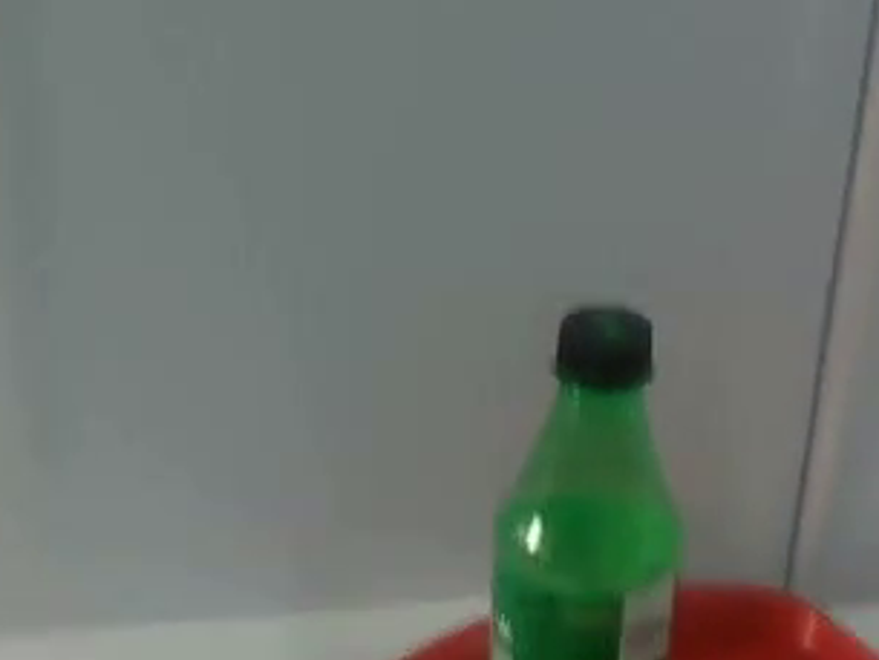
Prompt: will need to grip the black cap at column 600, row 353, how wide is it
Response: 0.027 m

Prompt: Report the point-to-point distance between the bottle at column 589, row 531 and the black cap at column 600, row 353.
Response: 0.060 m

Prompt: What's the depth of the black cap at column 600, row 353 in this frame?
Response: 0.531 m

